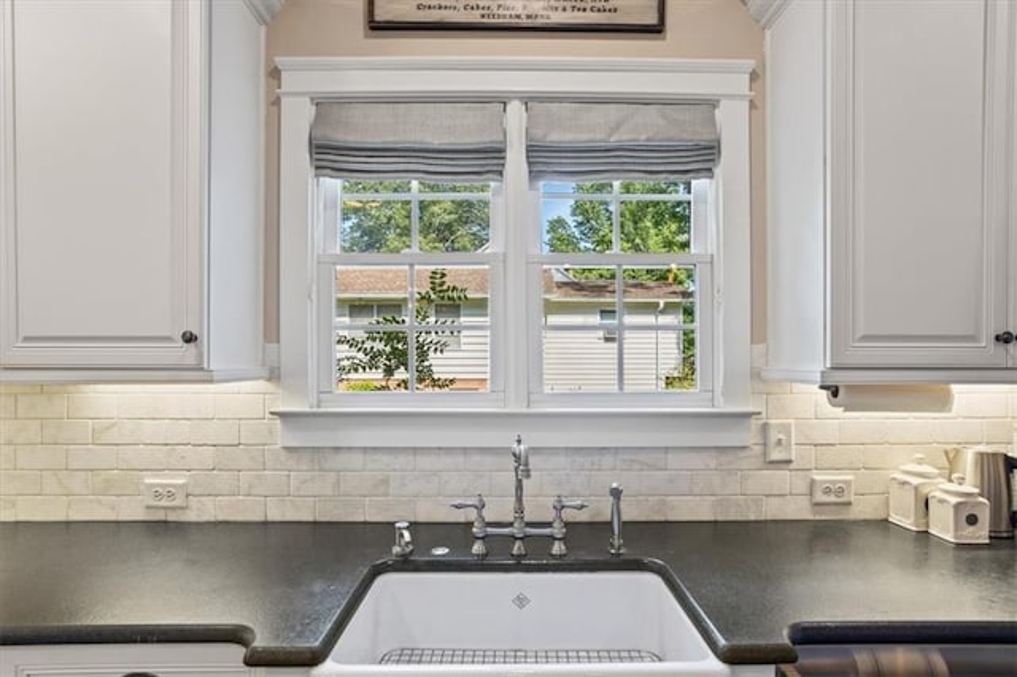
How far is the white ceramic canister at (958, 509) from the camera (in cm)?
176.5
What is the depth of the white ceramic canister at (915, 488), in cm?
191.1
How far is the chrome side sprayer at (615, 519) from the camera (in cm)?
171.7
